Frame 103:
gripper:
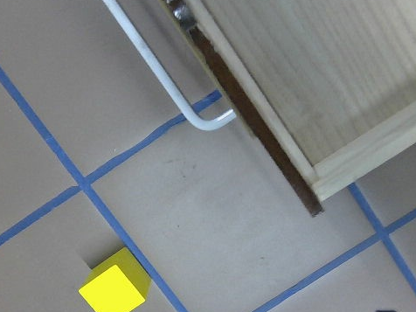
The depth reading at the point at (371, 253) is 457 millimeters.
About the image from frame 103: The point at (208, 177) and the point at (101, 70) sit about 159 millimeters from each other.
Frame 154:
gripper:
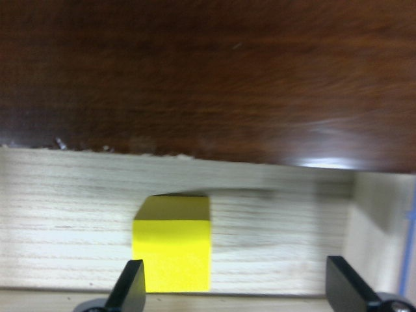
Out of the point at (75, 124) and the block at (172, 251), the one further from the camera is the block at (172, 251).
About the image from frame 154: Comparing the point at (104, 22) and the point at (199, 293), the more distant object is the point at (199, 293).
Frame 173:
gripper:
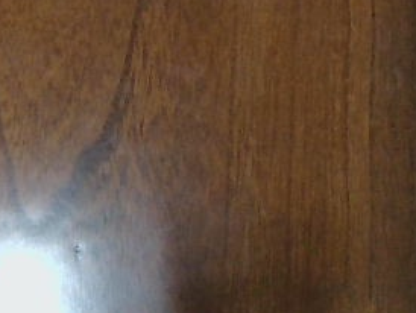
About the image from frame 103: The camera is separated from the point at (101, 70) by 429 millimeters.
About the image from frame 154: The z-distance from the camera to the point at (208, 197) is 235 millimeters.
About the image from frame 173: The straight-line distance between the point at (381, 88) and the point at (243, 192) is 61 millimeters.
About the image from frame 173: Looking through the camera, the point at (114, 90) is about 257 millimeters away.
